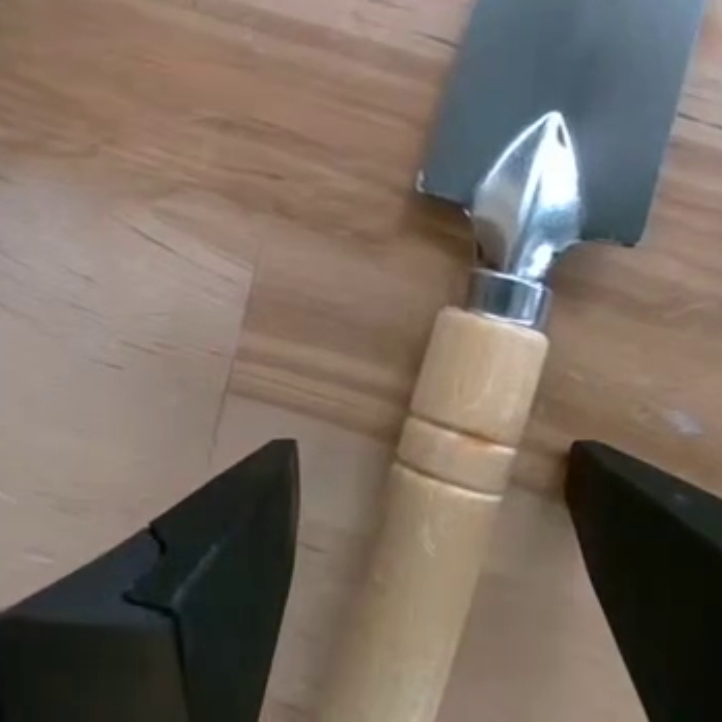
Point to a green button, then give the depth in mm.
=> This photo doesn't show any green button.
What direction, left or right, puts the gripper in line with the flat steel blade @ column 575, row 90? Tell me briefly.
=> right
